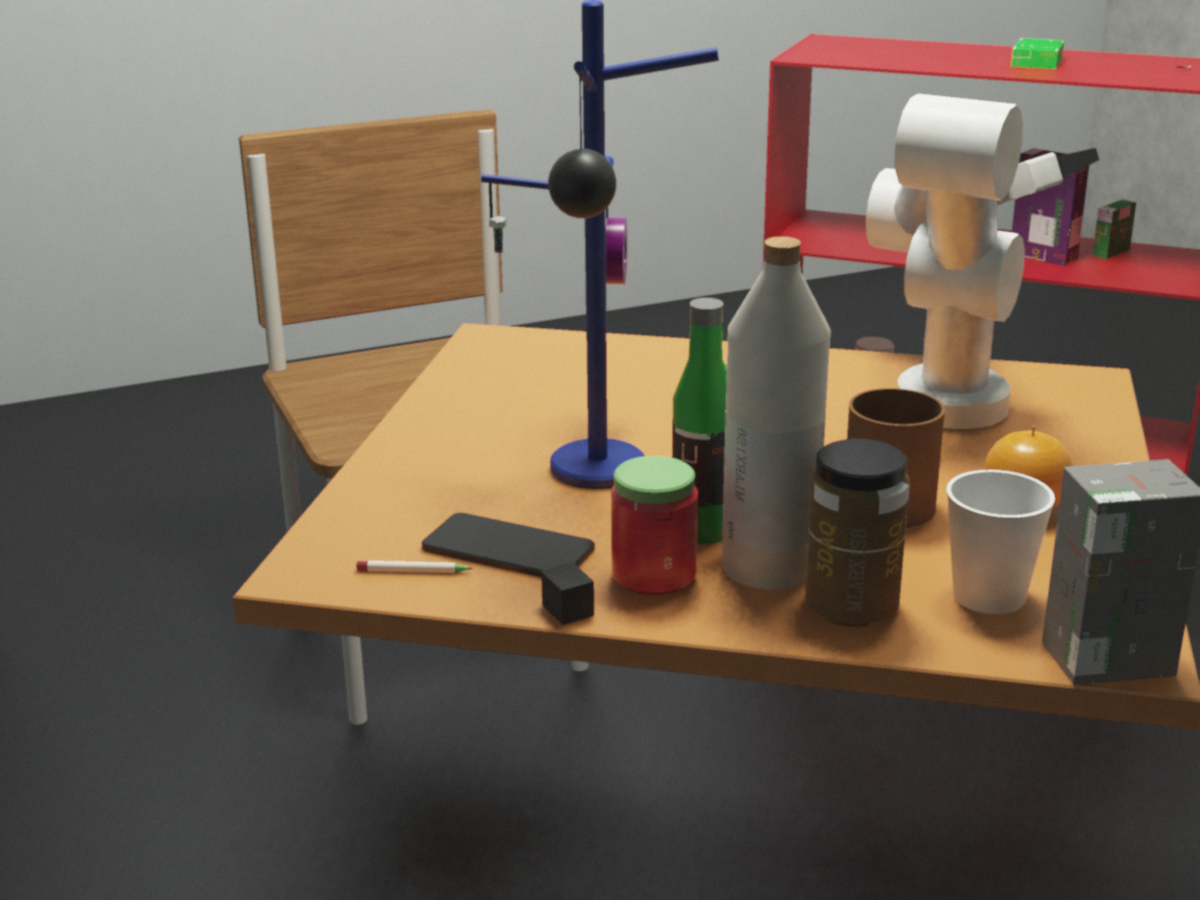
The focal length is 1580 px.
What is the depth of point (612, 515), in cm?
140.3
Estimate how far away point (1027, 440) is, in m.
1.519
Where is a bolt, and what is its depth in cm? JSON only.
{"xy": [498, 232], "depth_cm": 154.1}
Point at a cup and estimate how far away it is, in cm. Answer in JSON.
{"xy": [993, 540], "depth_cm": 133.6}
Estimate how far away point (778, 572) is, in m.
1.411
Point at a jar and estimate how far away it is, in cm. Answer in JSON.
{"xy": [654, 525], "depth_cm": 137.5}
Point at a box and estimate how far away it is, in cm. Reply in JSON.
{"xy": [1122, 571], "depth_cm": 123.4}
